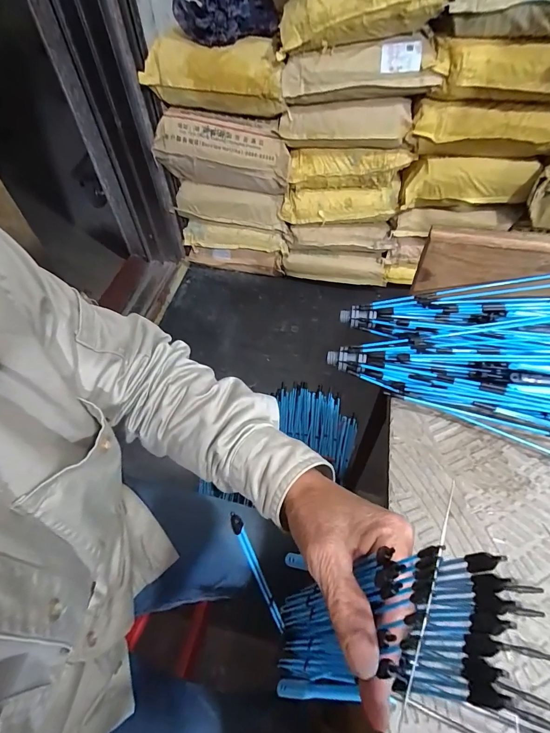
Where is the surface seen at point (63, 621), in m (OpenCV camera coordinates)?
(-0.130, 0.157, 0.227)

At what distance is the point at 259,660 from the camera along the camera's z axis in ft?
2.688

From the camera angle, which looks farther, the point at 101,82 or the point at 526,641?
the point at 101,82

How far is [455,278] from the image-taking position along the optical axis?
0.394 metres

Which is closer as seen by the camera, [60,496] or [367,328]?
[60,496]

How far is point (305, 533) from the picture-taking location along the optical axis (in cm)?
22.0

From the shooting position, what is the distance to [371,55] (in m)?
0.973

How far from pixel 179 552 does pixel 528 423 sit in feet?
1.375

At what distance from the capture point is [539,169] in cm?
106.9

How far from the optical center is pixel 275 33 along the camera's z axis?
1.059 meters

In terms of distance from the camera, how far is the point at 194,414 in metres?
0.303

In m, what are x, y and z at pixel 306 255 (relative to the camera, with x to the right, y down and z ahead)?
(0.125, -0.436, 1.442)

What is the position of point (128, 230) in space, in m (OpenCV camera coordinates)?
(-0.612, -0.566, 1.538)

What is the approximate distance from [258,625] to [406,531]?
89.5cm

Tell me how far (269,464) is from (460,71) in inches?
46.35

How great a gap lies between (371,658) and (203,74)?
1313 millimetres

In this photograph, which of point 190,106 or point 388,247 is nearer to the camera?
point 190,106

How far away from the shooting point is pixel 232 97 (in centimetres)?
106.1

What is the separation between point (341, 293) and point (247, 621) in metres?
1.142

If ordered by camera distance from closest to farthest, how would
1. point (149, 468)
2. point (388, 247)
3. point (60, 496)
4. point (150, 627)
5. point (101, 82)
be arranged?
point (60, 496), point (149, 468), point (150, 627), point (101, 82), point (388, 247)

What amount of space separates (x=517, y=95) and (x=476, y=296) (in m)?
0.981

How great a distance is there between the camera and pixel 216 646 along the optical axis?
0.828 meters

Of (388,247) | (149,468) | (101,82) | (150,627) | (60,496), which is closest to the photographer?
(60,496)
